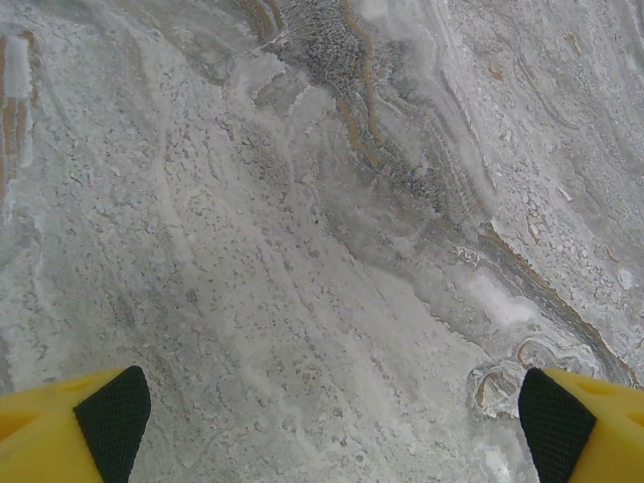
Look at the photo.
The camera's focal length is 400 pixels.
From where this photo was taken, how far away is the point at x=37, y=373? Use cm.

It's 10.8 cm away.

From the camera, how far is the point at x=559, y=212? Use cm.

That's 18.7 cm.

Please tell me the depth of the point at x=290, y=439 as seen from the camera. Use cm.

Approximately 12.8 cm.

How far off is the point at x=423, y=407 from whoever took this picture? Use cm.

It's roughly 14.6 cm from the lens.

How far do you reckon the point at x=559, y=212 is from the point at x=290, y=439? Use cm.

About 15.8 cm, straight-line.

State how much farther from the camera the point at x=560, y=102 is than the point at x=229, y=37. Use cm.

Around 5.7 cm deeper.

